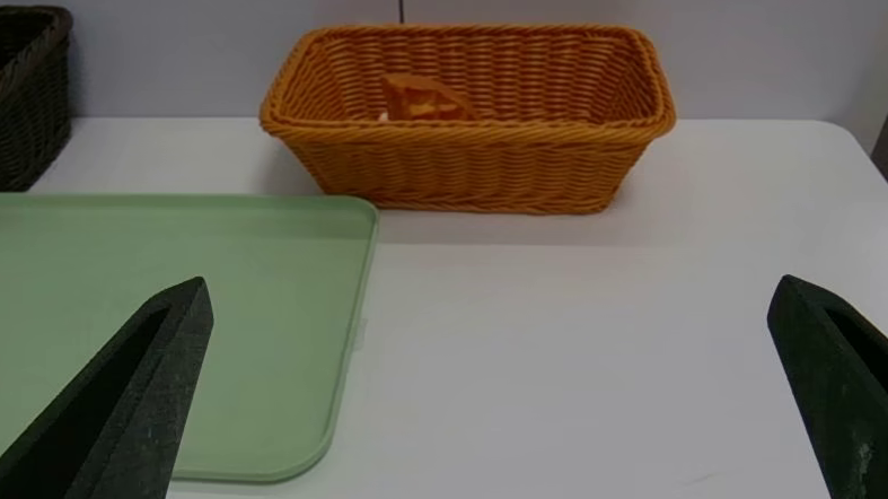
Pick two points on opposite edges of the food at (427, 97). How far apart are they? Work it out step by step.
Physical span ≈ 6.2 cm
Edge pixels: (385, 97), (466, 97)
Span in pixels = 466 - 385 = 81 px
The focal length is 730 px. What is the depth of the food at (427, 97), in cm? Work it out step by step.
Depth = focal length * physical span / span in pixels = 730 * 6.2 / 81 = 55.9 cm
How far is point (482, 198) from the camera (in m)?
0.550
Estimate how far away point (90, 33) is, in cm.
65.9
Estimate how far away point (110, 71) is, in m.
0.684
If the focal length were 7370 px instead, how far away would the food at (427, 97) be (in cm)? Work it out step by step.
Depth = focal length * physical span / span in pixels = 7370 * 6.2 / 81 = 564.1 cm
